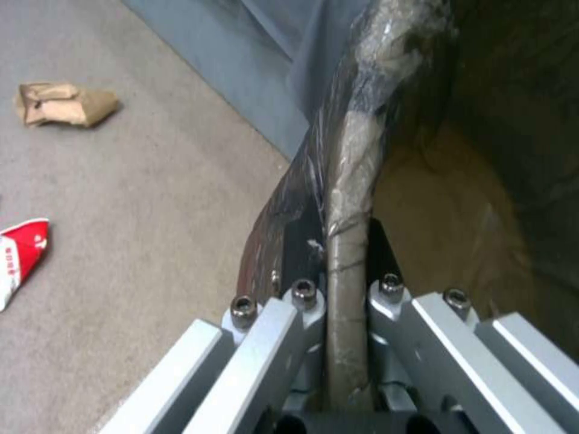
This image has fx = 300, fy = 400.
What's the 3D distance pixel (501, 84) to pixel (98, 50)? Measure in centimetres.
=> Approximately 95 cm
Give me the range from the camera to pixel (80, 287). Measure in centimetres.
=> Approximately 44 cm
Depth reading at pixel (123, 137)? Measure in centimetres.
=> Approximately 62 cm
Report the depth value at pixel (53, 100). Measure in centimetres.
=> Approximately 61 cm
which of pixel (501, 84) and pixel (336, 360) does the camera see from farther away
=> Pixel (501, 84)
